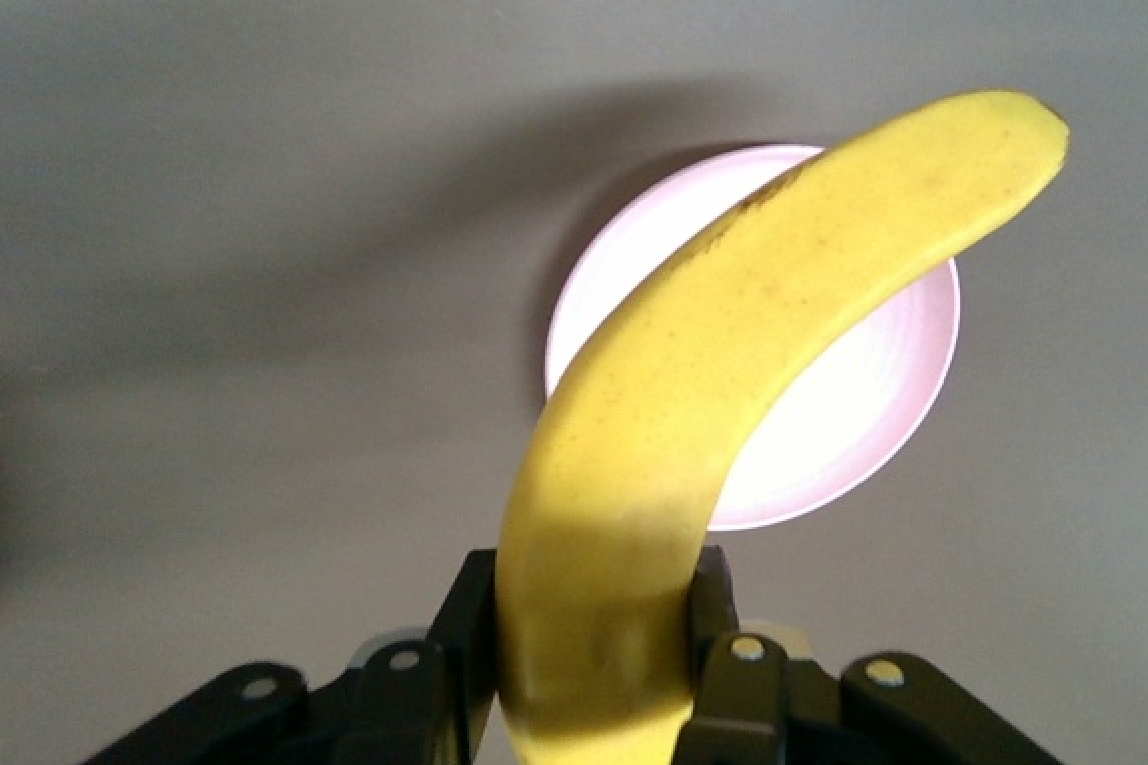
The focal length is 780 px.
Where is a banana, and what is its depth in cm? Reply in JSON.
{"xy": [648, 419], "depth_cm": 13.4}
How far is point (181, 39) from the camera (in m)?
0.28
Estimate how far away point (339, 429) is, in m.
0.35
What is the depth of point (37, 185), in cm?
28.7
